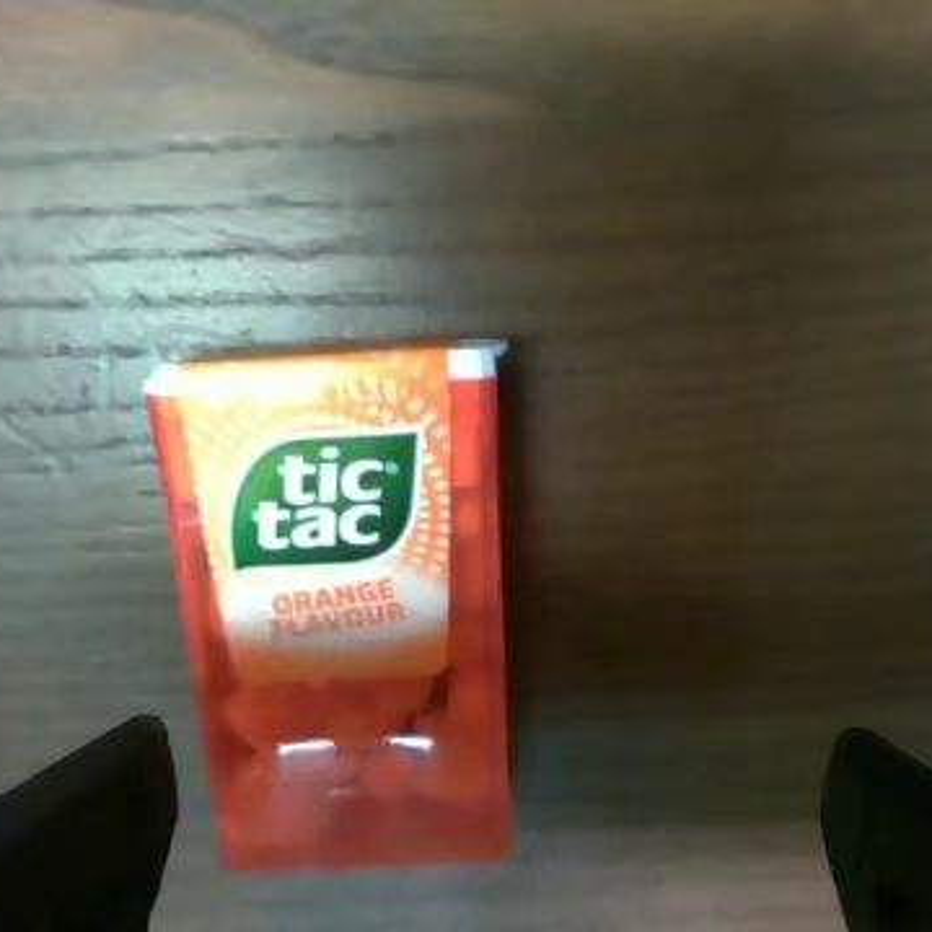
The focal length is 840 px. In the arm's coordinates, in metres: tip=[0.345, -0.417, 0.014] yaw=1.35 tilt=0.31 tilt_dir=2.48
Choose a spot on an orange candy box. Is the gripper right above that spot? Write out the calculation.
Orange candy box: at (345, 596)
Going straight down, the gripper lands at: (479, 747)
Gap right in the picture ~ -0.016 m
Gap up in the picture ~ 0.020 m
Picture right, in the arm's axes = (cos(yaw), sin(yaw)) = (cos(1.35), sin(1.35)) = (0.219, 0.976)
Picture up, in the arm's axes = (-sin(yaw), cos(yaw)) = (-0.976, 0.219)
Move = gap right * picture right + gap up * picture up = -0.016 * (0.219, 0.976) + 0.020 * (-0.976, 0.219) = (-0.023, -0.011) m
New position = tip + move = (0.345, -0.417) + (-0.023, -0.011) = (0.322, -0.428) m
Length of the move = sqrt((-0.023)**2 + (-0.011)**2) = 0.025 m
Lined up (within 0.02 m)? 0.025 >= 0.02, so no
